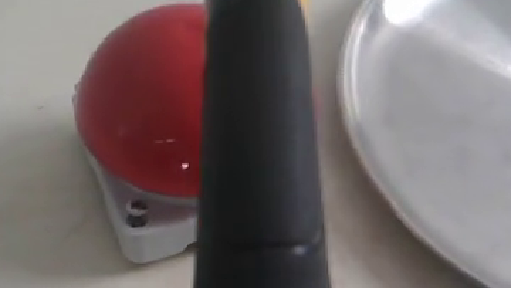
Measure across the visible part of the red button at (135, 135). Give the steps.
True size ≈ 9.8 cm
Endpoints: (129, 260), (142, 13)
Apparent size = √((142 − 129)² + (260 − 13)²) = 247 px
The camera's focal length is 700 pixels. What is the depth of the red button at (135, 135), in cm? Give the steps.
Depth = focal length × true size / apparent size = 700 × 9.8 / 247 = 27.8 cm
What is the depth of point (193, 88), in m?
0.26
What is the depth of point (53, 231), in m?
0.30
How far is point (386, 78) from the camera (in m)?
0.35
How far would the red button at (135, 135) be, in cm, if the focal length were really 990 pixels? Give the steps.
Depth = focal length × true size / apparent size = 990 × 9.8 / 247 = 39.3 cm
